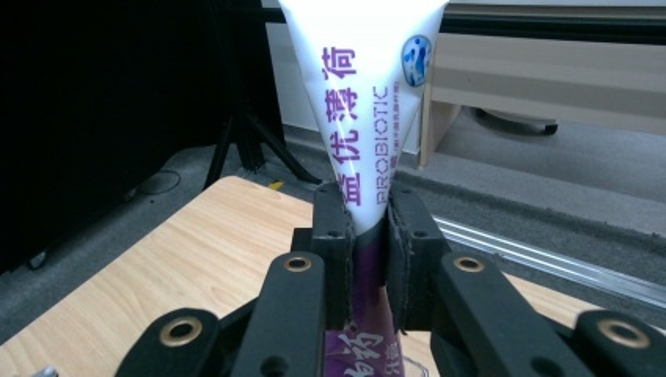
camera-to-point at column 495, row 135 distance - 162.3 cm
nearer of the point at column 225, row 278 and the point at column 616, row 252 - the point at column 225, row 278
distance from camera to the point at column 208, row 217 - 51.8 cm
nearer to lens (the point at column 413, row 162 / the point at column 146, row 247) - the point at column 146, row 247
